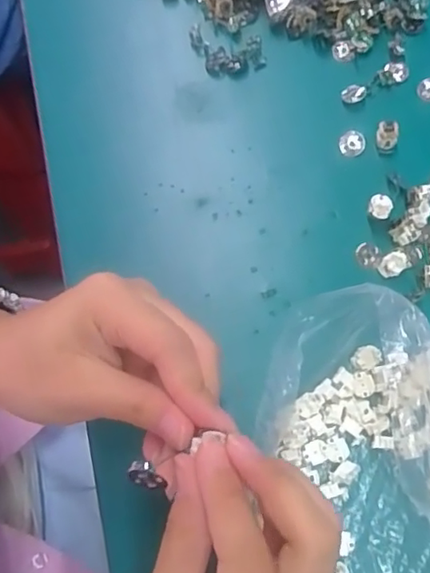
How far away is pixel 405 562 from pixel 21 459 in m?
0.292

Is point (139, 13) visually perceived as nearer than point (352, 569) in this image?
No

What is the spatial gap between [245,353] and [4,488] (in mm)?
222

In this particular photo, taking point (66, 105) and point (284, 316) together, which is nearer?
point (284, 316)

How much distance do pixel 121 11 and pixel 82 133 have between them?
0.097 m

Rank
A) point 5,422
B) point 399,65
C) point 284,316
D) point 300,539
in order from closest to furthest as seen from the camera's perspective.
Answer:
point 300,539
point 284,316
point 399,65
point 5,422

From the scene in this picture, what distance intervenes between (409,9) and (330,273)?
18.8 centimetres

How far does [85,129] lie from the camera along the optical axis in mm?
384

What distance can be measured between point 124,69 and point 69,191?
9.2 cm

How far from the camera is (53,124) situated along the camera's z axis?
1.262ft

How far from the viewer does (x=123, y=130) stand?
38.5 cm

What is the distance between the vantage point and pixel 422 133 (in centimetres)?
37.8

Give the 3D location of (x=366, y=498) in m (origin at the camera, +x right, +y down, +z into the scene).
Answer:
(0.083, 0.117, 0.316)

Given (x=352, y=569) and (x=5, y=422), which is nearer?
(x=352, y=569)

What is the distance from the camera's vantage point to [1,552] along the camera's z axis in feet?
1.356

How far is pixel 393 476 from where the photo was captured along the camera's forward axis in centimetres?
31.7

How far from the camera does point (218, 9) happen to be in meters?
0.396

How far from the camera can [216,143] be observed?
0.382 metres

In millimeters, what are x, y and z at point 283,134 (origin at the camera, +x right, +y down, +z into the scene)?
(44, -96, 384)

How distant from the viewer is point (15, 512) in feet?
1.431

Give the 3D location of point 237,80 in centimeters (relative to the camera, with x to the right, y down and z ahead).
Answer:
(1.5, -13.4, 39.6)

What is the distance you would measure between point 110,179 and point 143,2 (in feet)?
0.444

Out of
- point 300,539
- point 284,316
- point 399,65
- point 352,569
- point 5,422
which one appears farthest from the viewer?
point 5,422
